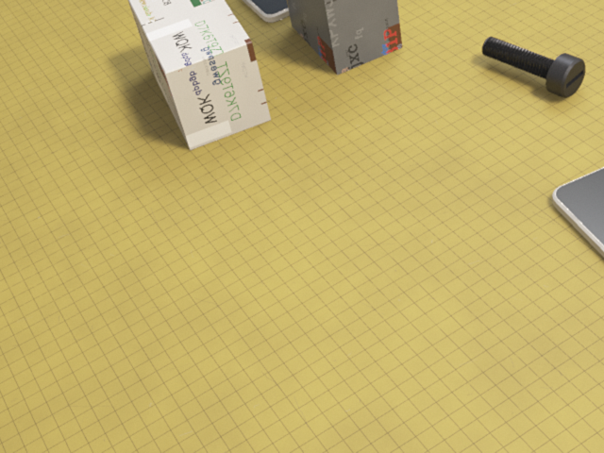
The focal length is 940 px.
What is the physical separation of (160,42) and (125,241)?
0.155 m

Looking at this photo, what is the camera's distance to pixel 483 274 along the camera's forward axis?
0.591m

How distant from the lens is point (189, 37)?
705 mm

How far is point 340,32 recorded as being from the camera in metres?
0.740

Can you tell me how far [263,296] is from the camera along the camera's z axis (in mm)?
609

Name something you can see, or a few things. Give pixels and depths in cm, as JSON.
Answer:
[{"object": "bolt", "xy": [554, 73], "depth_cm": 68.2}, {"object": "box", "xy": [202, 66], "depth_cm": 68.5}]

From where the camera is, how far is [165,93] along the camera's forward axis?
757 mm

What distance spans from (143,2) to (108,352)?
30.4 cm

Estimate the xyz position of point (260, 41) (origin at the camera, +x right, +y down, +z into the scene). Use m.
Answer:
(-0.037, -0.162, 0.821)

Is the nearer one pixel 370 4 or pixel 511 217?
pixel 511 217

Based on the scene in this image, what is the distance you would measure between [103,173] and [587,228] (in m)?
0.363

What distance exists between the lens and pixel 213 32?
704mm

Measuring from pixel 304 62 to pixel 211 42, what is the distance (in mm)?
115

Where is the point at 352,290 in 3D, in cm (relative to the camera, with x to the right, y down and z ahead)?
(3.2, 4.1, 60.0)

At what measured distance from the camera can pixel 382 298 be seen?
0.591 m

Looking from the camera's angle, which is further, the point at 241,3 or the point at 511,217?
the point at 241,3

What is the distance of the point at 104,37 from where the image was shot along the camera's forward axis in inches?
34.23
